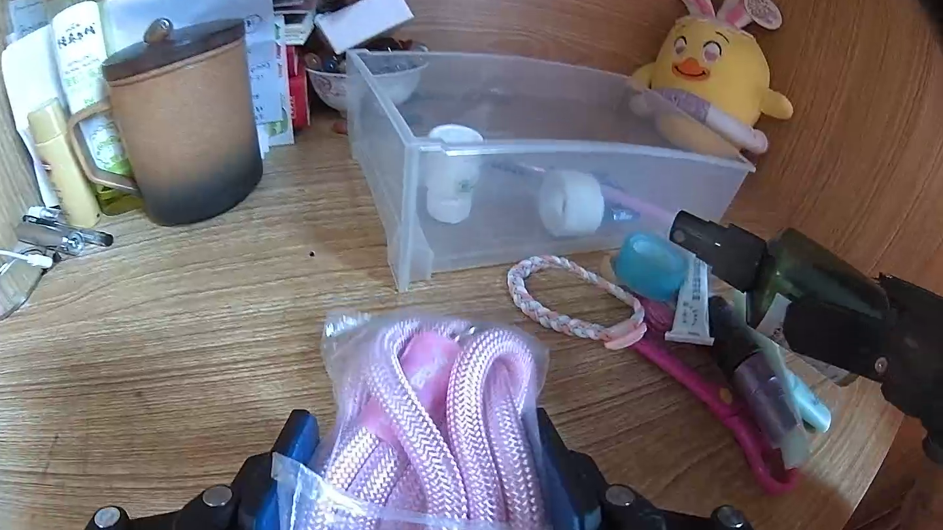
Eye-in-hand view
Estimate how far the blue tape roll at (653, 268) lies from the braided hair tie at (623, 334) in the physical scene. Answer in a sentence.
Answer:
Between the braided hair tie at (623, 334) and the blue tape roll at (653, 268), the distance is 4.4 cm.
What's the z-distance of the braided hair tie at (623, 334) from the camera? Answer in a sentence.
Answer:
The braided hair tie at (623, 334) sits 16.9 cm from the camera.
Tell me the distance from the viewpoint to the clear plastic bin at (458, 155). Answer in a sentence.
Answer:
The clear plastic bin at (458, 155) appears at a camera distance of 14.3 cm.
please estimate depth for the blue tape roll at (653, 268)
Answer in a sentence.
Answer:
The distance from the camera to the blue tape roll at (653, 268) is 18.1 cm.
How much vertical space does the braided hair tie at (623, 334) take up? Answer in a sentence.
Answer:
In this pose, the height of the braided hair tie at (623, 334) is 2.1 cm.
